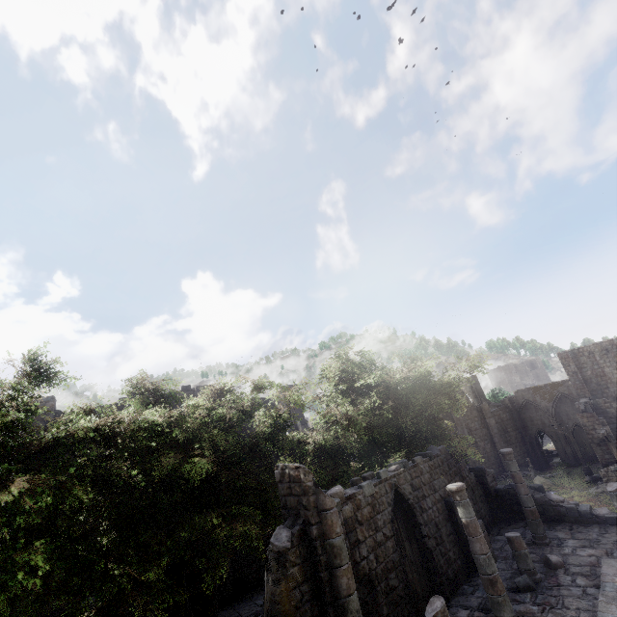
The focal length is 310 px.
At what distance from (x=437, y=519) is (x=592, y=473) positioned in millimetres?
26892

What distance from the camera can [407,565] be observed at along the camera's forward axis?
444 inches

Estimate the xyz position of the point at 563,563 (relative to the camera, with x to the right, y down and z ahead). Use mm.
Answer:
(10054, 10054, 12164)

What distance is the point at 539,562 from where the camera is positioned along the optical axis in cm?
1282

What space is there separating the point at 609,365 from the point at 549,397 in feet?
24.6

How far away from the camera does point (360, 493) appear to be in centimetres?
1073

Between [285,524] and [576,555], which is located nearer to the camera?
[285,524]

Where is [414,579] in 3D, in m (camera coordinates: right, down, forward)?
(3.83, 9.83, 11.18)

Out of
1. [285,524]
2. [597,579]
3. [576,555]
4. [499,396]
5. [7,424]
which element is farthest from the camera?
[499,396]

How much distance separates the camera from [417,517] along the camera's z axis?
1241 centimetres

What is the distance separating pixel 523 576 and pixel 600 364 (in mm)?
39277

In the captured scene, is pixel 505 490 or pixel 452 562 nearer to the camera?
pixel 452 562

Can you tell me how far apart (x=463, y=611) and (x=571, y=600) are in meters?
3.44

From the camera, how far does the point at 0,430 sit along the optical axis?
30.9 ft

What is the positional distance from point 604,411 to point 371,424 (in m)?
29.3

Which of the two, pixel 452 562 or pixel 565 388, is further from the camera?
pixel 565 388

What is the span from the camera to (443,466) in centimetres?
1551

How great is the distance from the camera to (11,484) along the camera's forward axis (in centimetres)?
547

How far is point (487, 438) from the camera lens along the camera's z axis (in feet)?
131

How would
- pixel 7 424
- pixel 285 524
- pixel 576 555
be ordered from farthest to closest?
pixel 576 555 > pixel 7 424 > pixel 285 524

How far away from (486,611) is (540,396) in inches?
1568

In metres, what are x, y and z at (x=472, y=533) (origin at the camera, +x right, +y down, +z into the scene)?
(5.37, 7.35, 10.07)

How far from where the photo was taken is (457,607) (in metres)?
11.0
